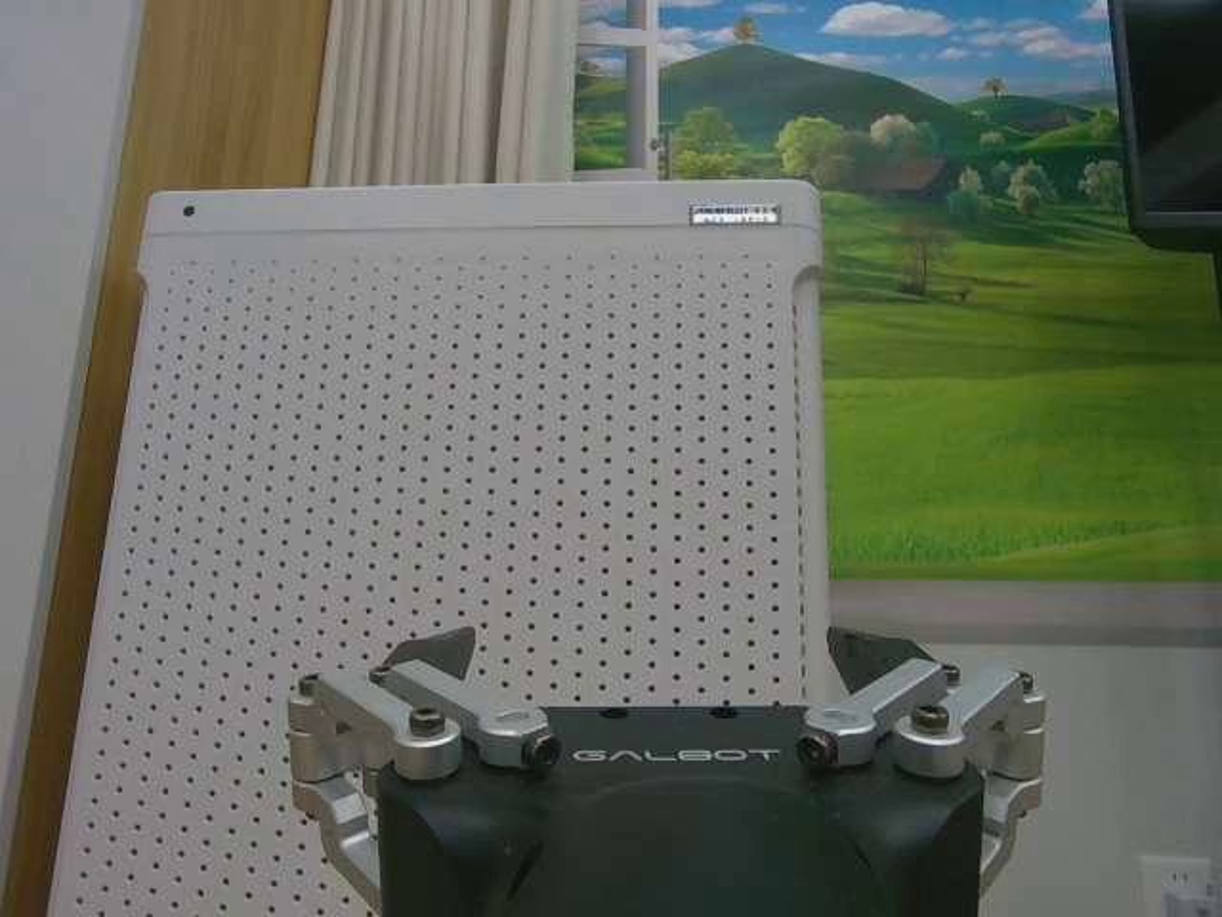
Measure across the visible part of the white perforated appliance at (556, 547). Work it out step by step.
True size ≈ 53.9 cm
Opposite edges: (105, 556), (823, 543)
Apparent size = √((823 − 105)² + (556 − 543)²) = 718 px
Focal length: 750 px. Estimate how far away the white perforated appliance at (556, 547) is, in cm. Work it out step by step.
Depth = focal length × true size ÷ apparent size = 750 × 53.9 ÷ 718 = 56.3 cm
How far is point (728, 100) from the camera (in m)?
1.186
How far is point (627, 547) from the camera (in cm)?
54.0
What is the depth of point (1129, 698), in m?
0.983
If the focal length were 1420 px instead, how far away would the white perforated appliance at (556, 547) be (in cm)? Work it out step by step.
Depth = focal length × true size ÷ apparent size = 1420 × 53.9 ÷ 718 = 106.6 cm
